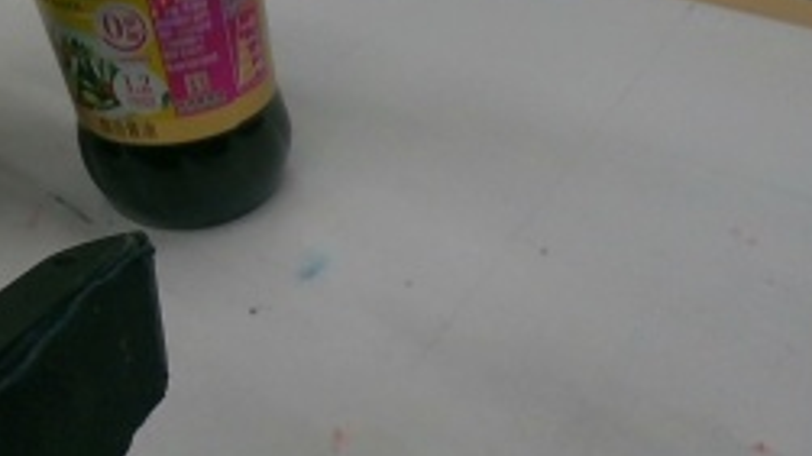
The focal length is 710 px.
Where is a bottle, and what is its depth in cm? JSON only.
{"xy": [156, 24], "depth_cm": 17.8}
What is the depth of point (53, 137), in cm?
26.1
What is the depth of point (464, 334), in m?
0.19
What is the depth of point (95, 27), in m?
0.18
